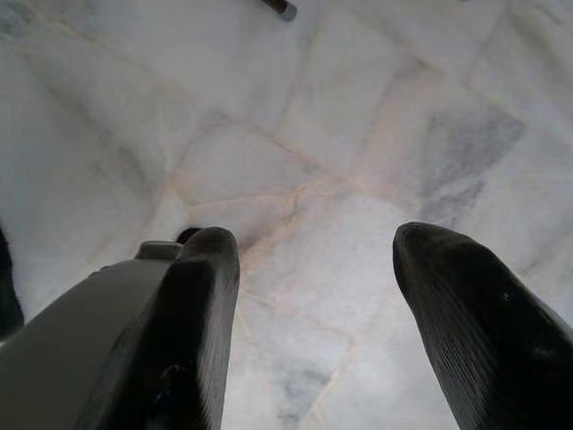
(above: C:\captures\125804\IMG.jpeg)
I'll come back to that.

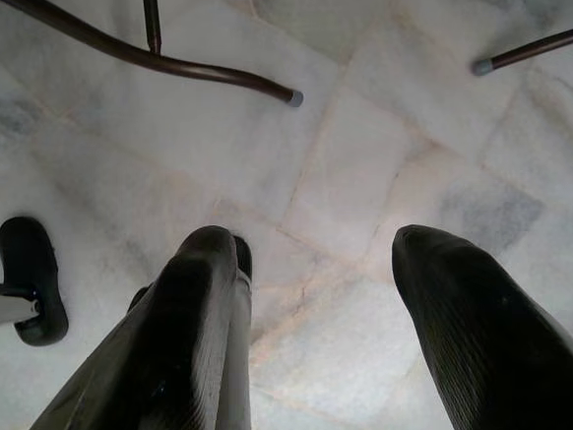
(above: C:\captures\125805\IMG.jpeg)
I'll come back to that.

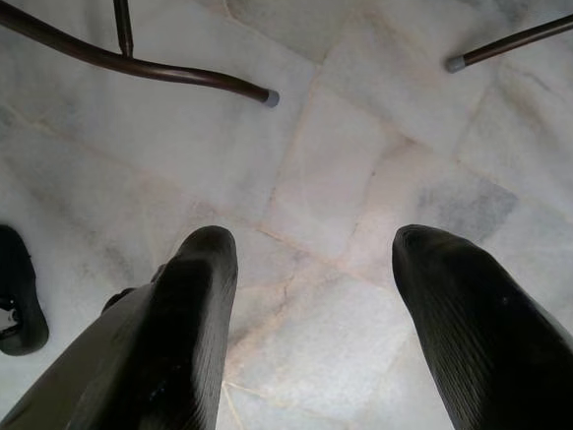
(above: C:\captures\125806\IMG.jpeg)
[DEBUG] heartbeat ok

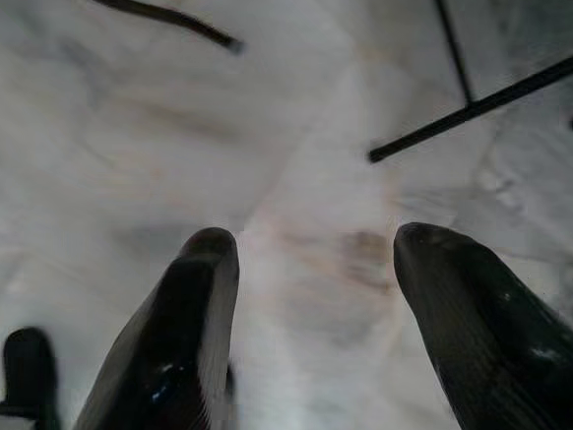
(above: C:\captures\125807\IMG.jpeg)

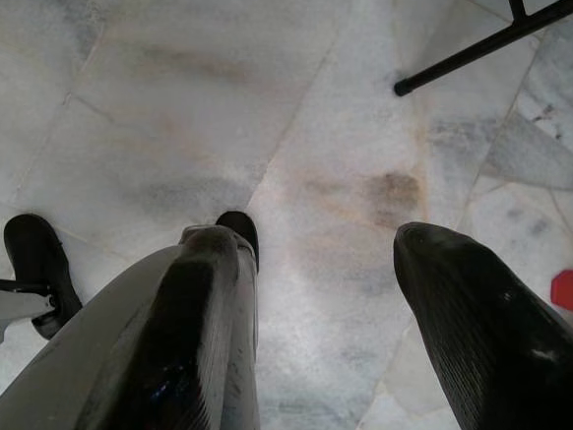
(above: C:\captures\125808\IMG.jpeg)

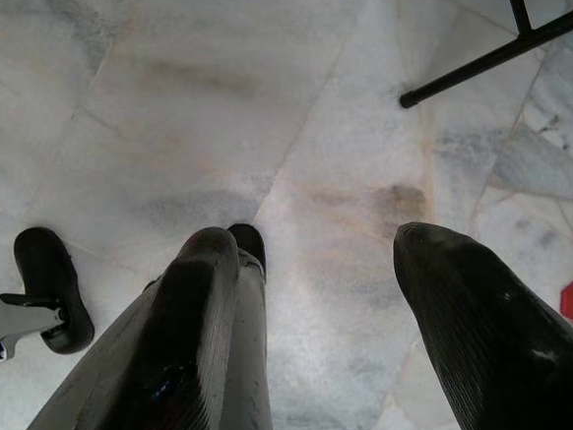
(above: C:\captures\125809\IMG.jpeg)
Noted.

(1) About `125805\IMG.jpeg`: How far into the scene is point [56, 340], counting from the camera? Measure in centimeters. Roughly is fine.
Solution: Depth: 60 cm.
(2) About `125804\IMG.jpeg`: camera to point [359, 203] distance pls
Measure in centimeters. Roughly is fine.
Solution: Depth: 67 cm.
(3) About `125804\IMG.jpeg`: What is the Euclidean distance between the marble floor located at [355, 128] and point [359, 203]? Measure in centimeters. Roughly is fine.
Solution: Around 13 cm, point to point.
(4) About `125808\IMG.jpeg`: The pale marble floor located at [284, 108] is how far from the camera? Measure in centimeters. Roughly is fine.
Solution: Its depth is about 63 cm.
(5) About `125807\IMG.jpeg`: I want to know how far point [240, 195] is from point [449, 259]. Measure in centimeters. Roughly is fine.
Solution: That's roughly 62 cm.
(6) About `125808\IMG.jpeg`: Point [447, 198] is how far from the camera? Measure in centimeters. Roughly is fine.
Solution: Point [447, 198] sits about 66 cm away.
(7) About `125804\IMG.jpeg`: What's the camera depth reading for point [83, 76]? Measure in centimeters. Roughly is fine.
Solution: Roughly 60 cm.
